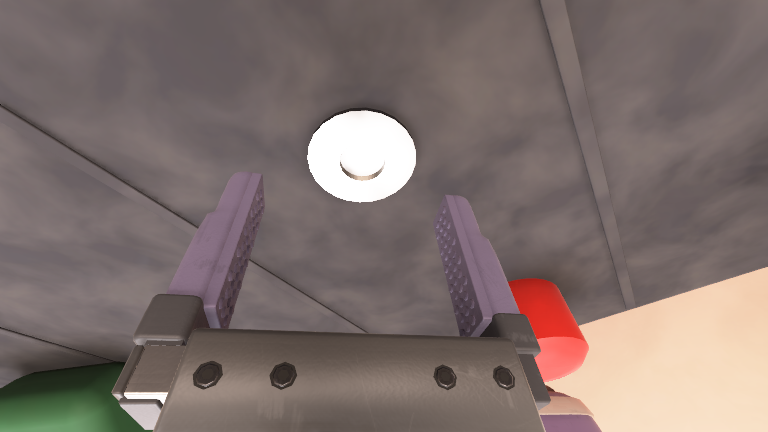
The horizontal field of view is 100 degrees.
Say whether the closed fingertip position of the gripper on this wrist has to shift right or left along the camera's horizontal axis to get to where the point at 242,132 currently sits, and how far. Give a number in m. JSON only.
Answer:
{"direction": "left", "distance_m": 0.052}

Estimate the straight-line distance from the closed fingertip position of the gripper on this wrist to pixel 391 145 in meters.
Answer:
0.037

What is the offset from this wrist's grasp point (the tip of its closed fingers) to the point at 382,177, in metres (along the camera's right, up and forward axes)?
(0.011, 0.013, 0.034)

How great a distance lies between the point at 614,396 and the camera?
1.067 meters

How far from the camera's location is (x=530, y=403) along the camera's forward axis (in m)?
0.065

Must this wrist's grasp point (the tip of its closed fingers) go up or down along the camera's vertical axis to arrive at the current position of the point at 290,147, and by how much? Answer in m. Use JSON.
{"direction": "up", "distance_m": 0.026}

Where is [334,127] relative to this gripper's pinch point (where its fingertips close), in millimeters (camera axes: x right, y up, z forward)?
(-10, 33, 14)

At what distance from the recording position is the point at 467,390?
6.5 cm

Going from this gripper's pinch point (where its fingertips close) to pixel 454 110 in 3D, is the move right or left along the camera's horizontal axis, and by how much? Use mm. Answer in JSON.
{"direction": "right", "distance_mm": 43}

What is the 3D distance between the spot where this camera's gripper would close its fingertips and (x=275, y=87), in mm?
57

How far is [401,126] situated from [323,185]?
50 millimetres

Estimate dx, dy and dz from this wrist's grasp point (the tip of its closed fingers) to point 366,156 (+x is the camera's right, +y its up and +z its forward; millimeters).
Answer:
(3, 23, 29)

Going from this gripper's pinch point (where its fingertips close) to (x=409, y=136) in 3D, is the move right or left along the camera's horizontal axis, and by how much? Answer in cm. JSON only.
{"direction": "right", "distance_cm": 2.3}

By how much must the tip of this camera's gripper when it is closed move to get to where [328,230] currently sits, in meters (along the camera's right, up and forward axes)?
(-0.021, -0.015, 0.063)

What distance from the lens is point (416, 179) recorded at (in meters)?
0.171

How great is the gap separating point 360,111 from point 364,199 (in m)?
0.050

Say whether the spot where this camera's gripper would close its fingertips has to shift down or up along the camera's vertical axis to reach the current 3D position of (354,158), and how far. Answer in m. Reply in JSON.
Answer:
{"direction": "up", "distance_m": 0.022}

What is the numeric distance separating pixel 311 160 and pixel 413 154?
0.049 meters

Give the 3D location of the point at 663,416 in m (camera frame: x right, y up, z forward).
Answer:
(0.838, -0.601, 0.978)

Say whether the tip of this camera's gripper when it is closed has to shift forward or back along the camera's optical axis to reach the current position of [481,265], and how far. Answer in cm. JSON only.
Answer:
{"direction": "back", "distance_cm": 2.6}
